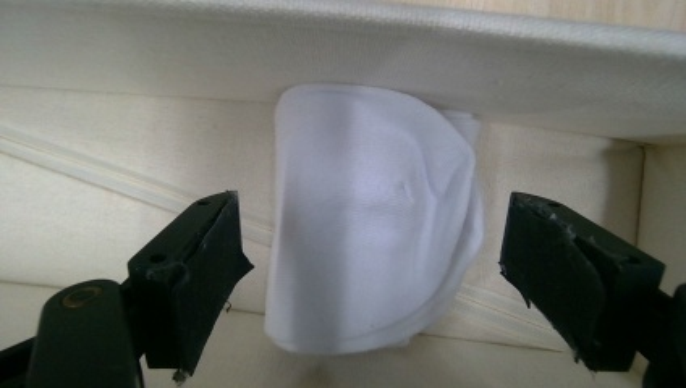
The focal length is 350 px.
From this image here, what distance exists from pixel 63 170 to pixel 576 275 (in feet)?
0.67

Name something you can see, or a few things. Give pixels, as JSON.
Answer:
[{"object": "folded white cloth", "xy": [372, 219]}]

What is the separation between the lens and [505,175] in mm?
155

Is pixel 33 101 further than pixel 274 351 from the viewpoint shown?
Yes

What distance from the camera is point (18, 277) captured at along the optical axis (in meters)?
0.17

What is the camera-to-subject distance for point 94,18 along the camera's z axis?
76 millimetres

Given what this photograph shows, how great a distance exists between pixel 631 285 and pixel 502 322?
0.341 ft

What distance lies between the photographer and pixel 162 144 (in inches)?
6.33

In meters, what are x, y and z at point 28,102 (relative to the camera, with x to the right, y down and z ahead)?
(-0.147, -0.043, 0.163)

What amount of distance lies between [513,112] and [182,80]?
0.398ft

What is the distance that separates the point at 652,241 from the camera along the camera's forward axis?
0.472ft

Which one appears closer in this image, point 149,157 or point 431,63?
point 431,63

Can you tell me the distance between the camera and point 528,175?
0.15 m

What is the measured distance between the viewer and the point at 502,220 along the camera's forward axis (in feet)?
0.51

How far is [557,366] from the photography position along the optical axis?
146 millimetres

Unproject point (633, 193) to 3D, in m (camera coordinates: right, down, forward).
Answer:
(0.126, 0.000, 0.151)

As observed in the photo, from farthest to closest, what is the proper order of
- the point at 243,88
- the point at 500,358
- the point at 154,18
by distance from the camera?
1. the point at 500,358
2. the point at 243,88
3. the point at 154,18

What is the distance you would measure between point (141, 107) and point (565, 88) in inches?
6.54
